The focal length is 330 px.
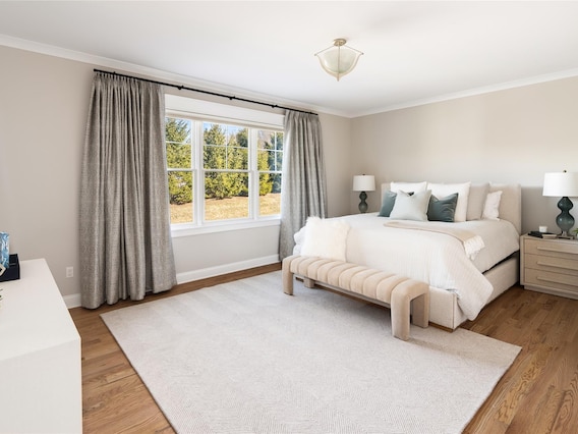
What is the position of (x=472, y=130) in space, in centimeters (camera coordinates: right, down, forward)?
(244, -114, 444)

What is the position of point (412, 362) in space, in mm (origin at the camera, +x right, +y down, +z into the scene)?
(819, 961, 2210)

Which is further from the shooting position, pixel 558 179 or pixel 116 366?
pixel 558 179

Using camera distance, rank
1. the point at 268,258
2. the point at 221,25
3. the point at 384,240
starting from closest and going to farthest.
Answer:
the point at 221,25 < the point at 384,240 < the point at 268,258

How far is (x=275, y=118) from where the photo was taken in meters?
4.74

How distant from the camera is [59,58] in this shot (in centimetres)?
301

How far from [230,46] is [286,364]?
264 cm

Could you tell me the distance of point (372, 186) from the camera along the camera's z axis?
5357 millimetres

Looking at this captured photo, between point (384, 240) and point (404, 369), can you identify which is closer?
point (404, 369)

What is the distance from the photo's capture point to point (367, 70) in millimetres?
3615

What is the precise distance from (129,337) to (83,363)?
384 mm

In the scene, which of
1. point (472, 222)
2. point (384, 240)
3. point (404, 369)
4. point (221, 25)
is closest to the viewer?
point (404, 369)

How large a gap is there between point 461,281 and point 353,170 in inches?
141

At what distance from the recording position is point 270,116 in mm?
4669

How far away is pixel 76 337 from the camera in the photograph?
109 cm

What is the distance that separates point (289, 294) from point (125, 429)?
203 cm

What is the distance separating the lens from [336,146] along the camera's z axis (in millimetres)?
5690

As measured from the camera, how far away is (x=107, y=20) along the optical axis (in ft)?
8.14

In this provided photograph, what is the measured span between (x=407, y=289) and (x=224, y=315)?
159 centimetres

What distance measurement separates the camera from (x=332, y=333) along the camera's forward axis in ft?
8.63

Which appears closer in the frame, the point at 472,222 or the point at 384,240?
the point at 384,240

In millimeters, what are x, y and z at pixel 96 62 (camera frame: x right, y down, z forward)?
(-1873, -1496, 3197)

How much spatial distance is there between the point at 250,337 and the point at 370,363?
91 centimetres
